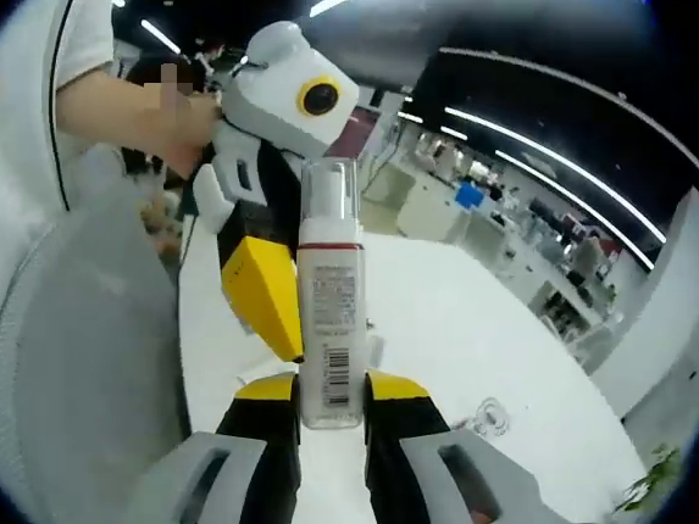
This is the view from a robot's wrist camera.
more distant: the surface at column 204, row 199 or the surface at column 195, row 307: the surface at column 195, row 307
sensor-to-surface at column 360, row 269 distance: 0.102 meters
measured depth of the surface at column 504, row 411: 0.185 meters
